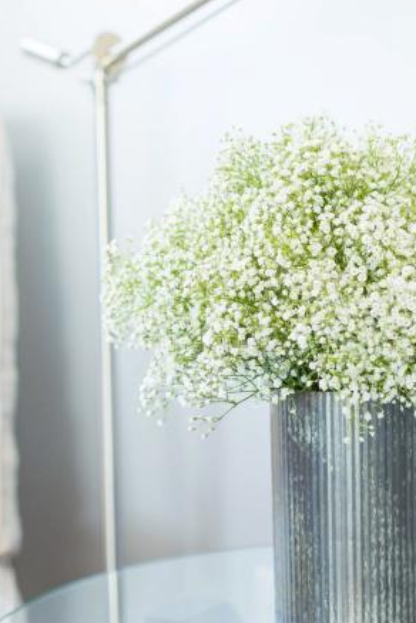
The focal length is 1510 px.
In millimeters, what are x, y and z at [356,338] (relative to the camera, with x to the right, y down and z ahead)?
(91, 17, 918)

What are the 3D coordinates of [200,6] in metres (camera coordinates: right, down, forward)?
(-0.01, -0.27, 1.33)

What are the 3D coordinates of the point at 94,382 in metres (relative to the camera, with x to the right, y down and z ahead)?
(-0.13, 0.08, 1.79)

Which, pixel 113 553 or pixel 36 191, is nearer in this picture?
pixel 113 553

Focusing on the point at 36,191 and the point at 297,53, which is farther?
the point at 36,191

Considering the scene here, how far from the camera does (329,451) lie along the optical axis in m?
0.96

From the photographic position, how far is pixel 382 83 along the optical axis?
1.41 metres

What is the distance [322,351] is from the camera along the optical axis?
0.93m

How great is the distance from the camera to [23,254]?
188 centimetres

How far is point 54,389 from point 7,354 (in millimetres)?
256

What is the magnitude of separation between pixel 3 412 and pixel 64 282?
0.27m

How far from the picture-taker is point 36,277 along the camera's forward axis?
6.12 feet

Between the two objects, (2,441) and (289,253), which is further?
(2,441)

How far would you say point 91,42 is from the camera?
1.73 m

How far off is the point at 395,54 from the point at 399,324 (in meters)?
0.56

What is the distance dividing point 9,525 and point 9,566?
5cm

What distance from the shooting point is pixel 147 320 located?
1004 millimetres

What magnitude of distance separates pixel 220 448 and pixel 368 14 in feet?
1.61

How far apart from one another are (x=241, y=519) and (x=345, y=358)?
0.71 meters

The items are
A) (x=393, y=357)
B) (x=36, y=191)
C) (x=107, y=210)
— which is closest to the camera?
(x=393, y=357)

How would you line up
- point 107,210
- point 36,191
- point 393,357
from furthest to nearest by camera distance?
point 36,191, point 107,210, point 393,357

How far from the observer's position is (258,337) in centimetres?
94

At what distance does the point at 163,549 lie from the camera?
5.63ft
